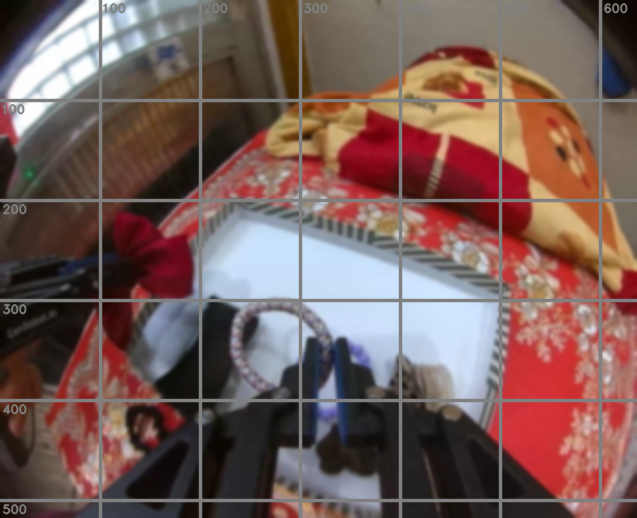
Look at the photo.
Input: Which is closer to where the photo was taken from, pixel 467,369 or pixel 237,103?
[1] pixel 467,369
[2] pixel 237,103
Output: 1
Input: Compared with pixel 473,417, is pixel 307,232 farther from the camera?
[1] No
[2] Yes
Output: 2
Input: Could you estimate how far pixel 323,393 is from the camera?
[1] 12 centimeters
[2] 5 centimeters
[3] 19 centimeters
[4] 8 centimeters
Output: 3
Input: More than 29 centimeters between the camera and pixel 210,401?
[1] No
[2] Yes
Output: 1
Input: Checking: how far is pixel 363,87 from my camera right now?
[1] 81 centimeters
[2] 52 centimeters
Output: 2
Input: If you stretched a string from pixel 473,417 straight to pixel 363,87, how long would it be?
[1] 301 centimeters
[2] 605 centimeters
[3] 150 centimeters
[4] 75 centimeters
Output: 4
